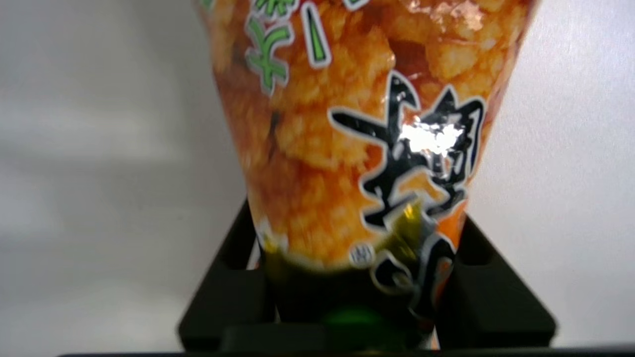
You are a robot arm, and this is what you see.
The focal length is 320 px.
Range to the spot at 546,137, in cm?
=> Close to 13.0 centimetres.
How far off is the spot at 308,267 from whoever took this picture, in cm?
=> 7.5 centimetres, roughly.
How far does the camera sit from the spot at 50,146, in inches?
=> It's 4.6 inches away.
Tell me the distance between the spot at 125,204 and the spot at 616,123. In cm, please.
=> Roughly 20.2 centimetres in a straight line.
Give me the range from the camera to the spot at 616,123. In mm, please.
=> Looks like 129 millimetres.
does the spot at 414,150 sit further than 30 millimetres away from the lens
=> yes
